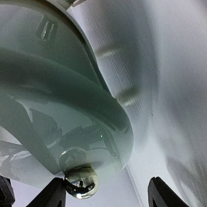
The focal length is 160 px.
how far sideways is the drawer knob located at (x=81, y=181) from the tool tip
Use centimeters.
1.5 to the left
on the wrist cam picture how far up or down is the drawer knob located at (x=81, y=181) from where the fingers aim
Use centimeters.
0.9 up
